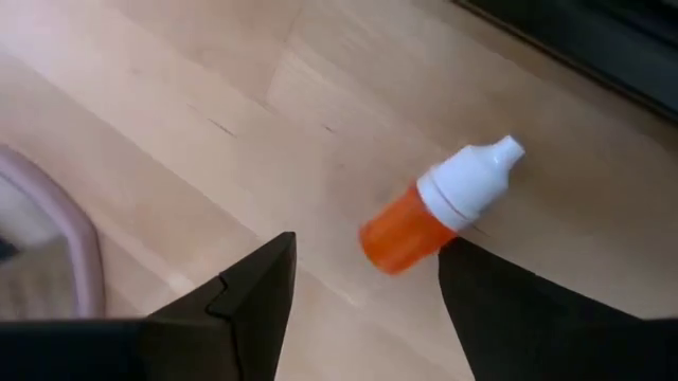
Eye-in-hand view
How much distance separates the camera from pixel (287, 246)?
Estimated at 93 millimeters.
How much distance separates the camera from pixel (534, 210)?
Estimated at 94 millimeters.
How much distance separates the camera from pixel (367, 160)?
Estimated at 108 millimeters.
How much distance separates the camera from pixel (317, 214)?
Estimated at 121 millimeters.
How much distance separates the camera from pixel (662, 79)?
Estimated at 69 millimeters.
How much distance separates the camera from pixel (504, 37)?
Estimated at 83 millimeters.
